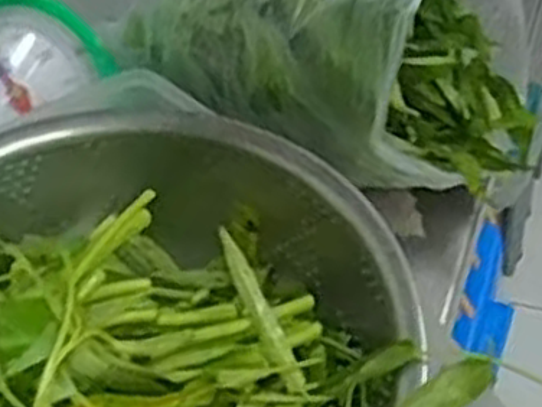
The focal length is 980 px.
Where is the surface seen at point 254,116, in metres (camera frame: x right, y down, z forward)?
(-0.009, -0.051, 0.575)

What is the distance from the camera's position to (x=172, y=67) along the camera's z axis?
624mm

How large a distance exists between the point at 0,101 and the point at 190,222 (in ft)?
0.541

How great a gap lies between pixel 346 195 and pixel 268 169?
0.162 feet

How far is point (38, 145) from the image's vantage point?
0.542m

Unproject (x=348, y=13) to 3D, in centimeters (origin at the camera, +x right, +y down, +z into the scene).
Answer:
(3.9, -9.6, 49.7)

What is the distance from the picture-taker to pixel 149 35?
2.072ft

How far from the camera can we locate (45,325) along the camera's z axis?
1.284ft

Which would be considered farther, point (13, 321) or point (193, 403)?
point (193, 403)

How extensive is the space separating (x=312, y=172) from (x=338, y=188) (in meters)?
0.018

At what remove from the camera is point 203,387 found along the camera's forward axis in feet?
1.404

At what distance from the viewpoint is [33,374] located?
38.4cm

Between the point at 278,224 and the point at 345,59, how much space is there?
0.099 meters

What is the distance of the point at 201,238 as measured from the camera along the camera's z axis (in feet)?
1.864

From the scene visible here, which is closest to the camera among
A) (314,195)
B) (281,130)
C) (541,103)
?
(314,195)

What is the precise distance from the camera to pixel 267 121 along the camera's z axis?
0.568 m

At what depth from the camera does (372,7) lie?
1.587 feet

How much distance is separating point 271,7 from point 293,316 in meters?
0.167

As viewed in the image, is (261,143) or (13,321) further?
(261,143)

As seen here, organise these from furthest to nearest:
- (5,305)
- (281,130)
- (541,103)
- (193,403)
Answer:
(541,103)
(281,130)
(193,403)
(5,305)

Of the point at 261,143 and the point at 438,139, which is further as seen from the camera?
the point at 438,139

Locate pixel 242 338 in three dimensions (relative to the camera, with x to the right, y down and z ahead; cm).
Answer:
(-1.3, 6.5, 47.9)

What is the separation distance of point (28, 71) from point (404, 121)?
252mm
